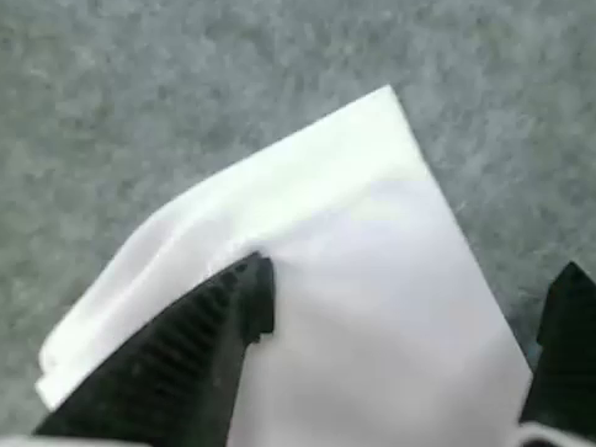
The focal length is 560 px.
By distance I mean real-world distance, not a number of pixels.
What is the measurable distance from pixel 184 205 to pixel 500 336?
0.08 meters

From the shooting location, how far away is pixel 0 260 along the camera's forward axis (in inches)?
4.39

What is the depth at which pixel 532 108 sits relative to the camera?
0.12 meters

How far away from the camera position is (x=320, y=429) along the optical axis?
13.0 centimetres

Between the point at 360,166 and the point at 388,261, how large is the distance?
2.2cm

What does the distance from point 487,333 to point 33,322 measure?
9.9 cm

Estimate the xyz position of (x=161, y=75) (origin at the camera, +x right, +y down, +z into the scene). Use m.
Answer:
(-0.026, -0.029, 0.107)

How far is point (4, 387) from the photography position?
118 millimetres

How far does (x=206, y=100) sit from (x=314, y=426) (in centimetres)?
7.6

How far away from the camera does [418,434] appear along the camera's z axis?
0.441ft

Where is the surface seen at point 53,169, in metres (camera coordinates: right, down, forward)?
(-0.047, -0.011, 0.109)

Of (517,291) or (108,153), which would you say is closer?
(108,153)

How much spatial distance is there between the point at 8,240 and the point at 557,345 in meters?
0.10

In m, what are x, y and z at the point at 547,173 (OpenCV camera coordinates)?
(0.056, -0.011, 0.125)

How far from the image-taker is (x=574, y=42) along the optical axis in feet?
0.39

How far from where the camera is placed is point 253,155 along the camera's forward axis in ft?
0.37

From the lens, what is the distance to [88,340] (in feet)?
0.39

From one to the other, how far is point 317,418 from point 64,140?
3.16 inches

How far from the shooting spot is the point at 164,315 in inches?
4.19
